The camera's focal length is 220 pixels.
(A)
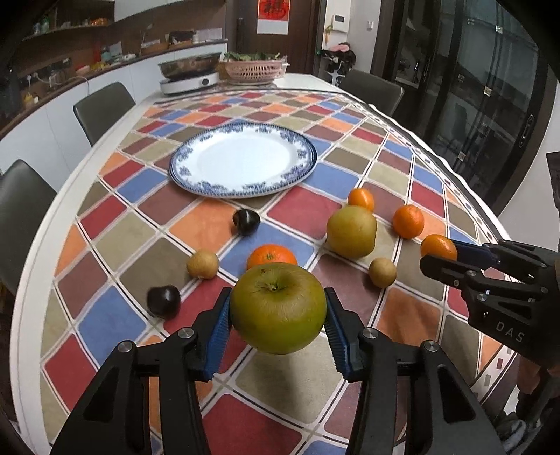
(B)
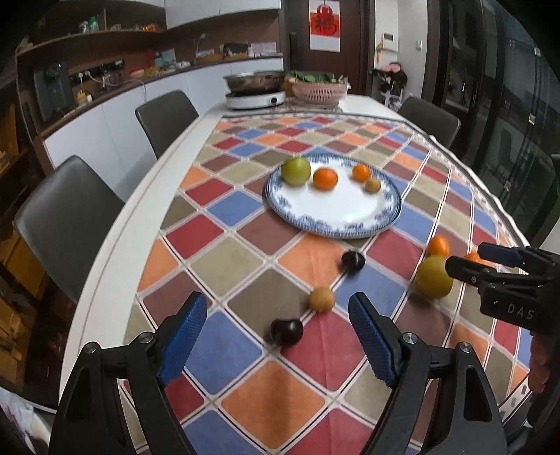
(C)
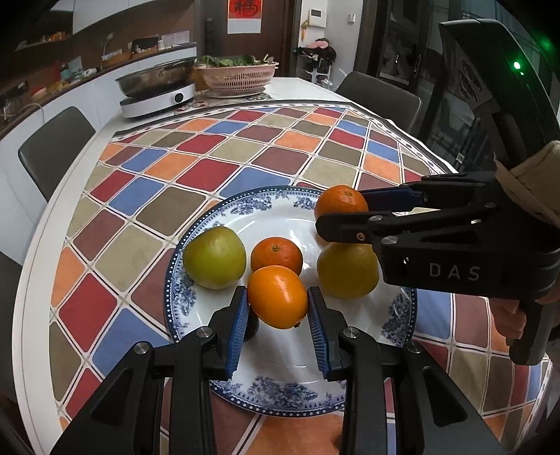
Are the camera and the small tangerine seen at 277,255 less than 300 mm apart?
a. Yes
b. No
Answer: a
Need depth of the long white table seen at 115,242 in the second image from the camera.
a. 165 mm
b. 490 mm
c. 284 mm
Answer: c
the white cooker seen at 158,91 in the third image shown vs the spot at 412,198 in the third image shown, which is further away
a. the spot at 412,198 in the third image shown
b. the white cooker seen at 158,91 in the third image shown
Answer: b
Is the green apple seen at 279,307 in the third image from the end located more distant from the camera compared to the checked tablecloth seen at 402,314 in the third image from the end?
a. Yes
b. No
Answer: b
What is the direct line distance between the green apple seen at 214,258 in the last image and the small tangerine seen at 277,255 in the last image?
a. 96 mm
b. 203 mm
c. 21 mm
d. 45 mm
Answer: d
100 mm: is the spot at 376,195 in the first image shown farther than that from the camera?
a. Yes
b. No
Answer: a
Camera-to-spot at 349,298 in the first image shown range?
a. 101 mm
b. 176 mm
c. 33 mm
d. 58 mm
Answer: b
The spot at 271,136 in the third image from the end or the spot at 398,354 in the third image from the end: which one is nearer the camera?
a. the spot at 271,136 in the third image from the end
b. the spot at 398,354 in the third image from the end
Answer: b
